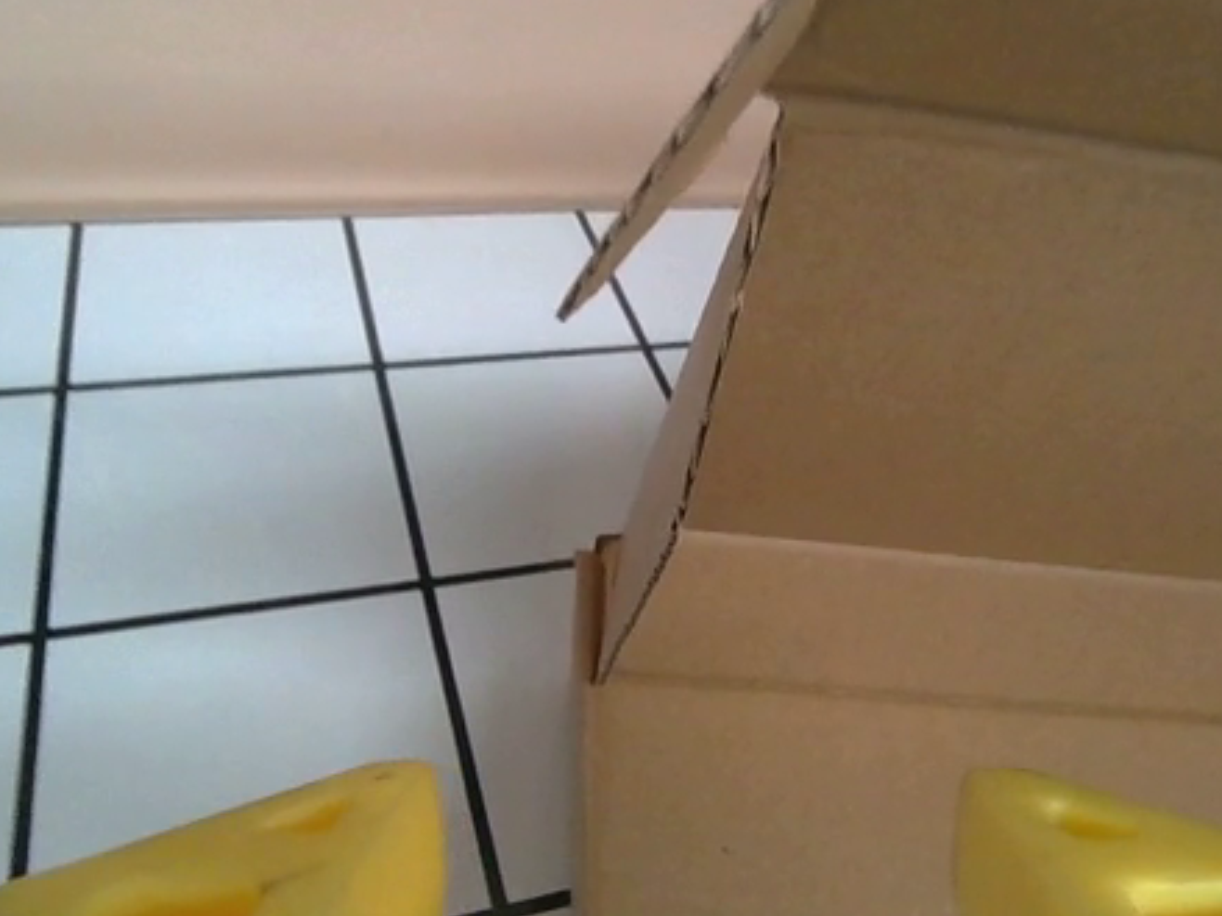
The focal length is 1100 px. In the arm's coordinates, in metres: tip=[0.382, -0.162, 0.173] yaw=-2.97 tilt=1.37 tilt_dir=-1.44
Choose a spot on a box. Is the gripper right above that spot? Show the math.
Box: at (1117, 446)
Spot straight below the gripper: below the picture
Error right in the picture ~ 0.102 m
Error up in the picture ~ 0.132 m
Picture right, in the arm's axes = (cos(yaw), sin(yaw)) = (cos(-2.97), sin(-2.97)) = (-0.985, -0.171)
Picture up, in the arm's axes = (-sin(yaw), cos(yaw)) = (0.171, -0.985)
Move = error right * picture right + error up * picture up = 0.102 * (-0.985, -0.171) + 0.132 * (0.171, -0.985) = (-0.078, -0.147) m
Goal = tip + move = (0.382, -0.162) + (-0.078, -0.147) = (0.304, -0.309) m
Length of the move = sqrt((-0.078)**2 + (-0.147)**2) = 0.166 m
Lined up (within 0.02 m)? 0.166 >= 0.02, so no
